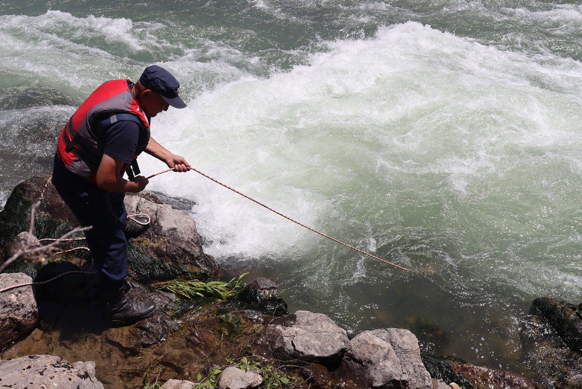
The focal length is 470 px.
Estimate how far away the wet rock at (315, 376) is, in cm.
364.6
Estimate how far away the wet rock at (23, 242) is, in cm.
433.6
